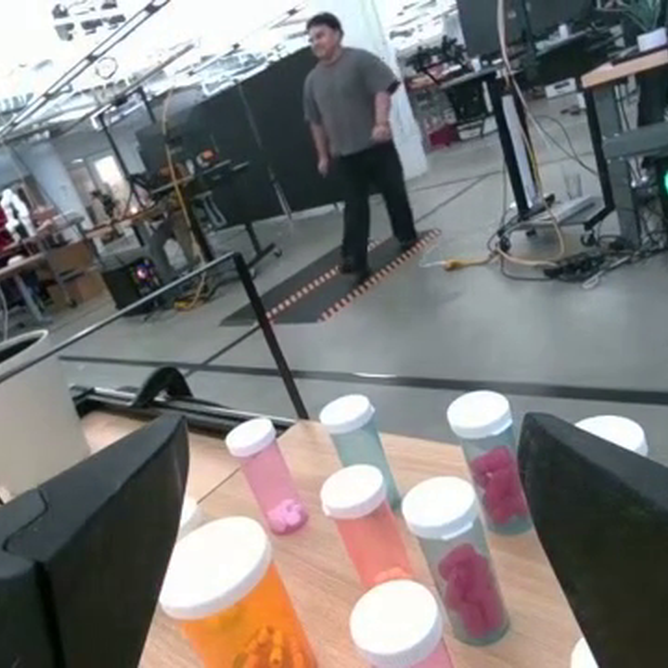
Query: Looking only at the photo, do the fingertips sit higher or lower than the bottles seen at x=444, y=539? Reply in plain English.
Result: In the photo, the fingertips appear higher than the bottles seen at x=444, y=539.
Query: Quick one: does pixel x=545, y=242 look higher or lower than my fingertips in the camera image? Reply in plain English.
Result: Pixel x=545, y=242 is higher in the camera image.
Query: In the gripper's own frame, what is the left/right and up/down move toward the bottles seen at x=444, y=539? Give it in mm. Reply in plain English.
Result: To center the bottles seen at x=444, y=539 on the tool axis, the gripper moves 38 millimetres to the right and 82 millimetres down.
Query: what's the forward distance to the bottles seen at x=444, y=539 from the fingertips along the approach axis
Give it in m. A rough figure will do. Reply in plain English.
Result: Only counting the approach direction, the bottles seen at x=444, y=539 is forward of the fingertip plane by 0.08 metres.
